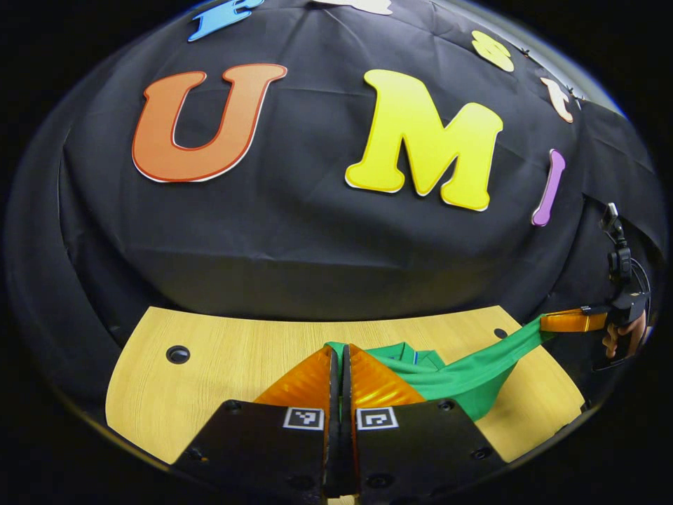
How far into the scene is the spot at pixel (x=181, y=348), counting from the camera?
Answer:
13.0 in
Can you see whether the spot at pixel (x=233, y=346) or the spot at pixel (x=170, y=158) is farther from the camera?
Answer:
the spot at pixel (x=233, y=346)
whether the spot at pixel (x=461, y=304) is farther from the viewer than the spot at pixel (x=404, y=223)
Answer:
yep
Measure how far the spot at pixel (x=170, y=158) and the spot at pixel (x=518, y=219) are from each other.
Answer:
31.2 in
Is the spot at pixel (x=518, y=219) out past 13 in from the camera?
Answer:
yep
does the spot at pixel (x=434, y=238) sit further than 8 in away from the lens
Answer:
yep
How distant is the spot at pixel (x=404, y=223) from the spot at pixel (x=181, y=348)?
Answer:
20.8 in
